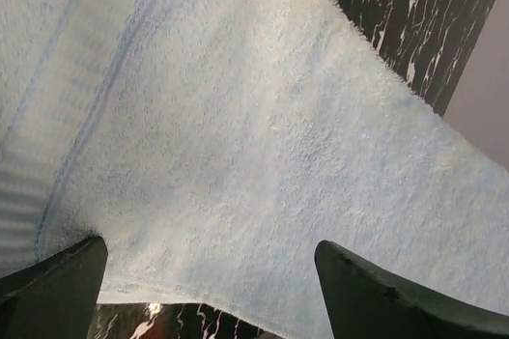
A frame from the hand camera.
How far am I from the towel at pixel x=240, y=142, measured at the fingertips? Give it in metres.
0.06 m
